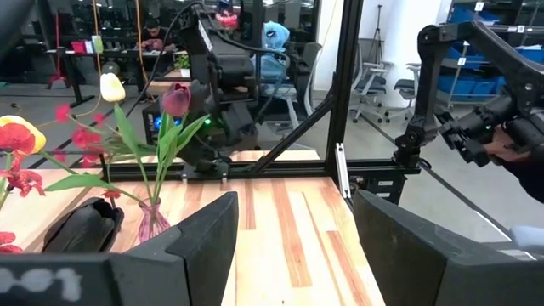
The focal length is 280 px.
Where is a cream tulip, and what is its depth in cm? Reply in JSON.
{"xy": [112, 89], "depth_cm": 44.0}
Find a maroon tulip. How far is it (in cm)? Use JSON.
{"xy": [176, 98], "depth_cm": 38.6}
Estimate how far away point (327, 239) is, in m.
0.576
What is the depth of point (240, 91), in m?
0.496
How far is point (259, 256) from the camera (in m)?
0.525
